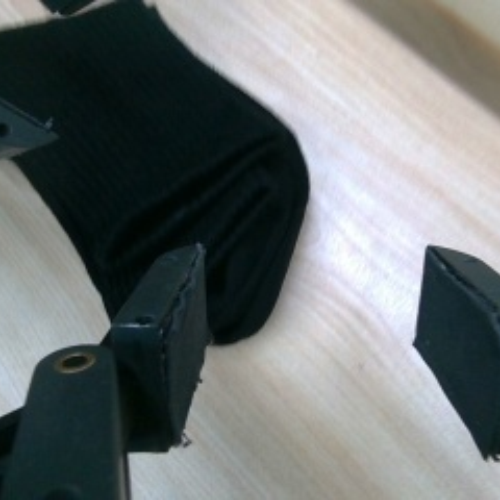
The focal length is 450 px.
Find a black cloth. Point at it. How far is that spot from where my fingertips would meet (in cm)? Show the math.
Where the fingertips would meet: pixel (310, 276), depth ≈ 11.2 cm
Black cloth: pixel (169, 171), depth ≈ 17.6 cm
Ahead = object depth - fingertip depth = 17.6 - 11.2 = 6.4 cm
Right of the fingertips ≈ -4.9 cm
Down from the fingertips ≈ -3.7 cm
Straight-line distance = √(ahead² + right² + down²) = √(6.4² + (-4.9)² + (-3.7)²) = 8.9 cm
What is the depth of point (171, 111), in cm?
18.3
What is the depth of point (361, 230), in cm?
16.9
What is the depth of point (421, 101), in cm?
17.8
